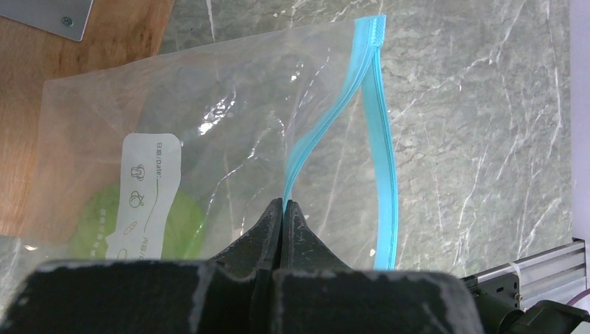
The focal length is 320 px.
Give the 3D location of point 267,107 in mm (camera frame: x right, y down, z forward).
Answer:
(-30, -66, 354)

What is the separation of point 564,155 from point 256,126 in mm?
548

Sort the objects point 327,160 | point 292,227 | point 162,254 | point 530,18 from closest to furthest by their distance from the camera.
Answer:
point 292,227 → point 162,254 → point 327,160 → point 530,18

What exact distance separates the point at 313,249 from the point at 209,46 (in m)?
0.292

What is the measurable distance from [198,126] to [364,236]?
23.8 centimetres

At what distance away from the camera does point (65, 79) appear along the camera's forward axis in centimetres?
27.1

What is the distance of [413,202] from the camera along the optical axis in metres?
0.424

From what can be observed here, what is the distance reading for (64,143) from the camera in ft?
0.898

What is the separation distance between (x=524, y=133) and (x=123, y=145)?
56.7 centimetres

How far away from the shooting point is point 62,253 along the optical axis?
280mm

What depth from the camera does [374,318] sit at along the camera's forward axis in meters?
0.030

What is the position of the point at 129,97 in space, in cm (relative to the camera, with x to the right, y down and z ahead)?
(-15.4, -6.4, 29.6)

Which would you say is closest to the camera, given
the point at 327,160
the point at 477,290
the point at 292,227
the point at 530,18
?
the point at 292,227

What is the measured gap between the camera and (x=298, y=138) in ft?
1.203

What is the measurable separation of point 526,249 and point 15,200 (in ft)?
2.209

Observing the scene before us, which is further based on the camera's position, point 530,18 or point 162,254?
point 530,18

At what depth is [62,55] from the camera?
269 mm

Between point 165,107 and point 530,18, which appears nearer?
point 165,107

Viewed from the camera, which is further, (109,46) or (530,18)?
(530,18)

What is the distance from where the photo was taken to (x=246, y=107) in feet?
1.134

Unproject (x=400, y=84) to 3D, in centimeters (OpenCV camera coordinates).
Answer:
(13.7, -10.7, 40.9)

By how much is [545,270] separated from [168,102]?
64.5 centimetres

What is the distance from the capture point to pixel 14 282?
274 mm
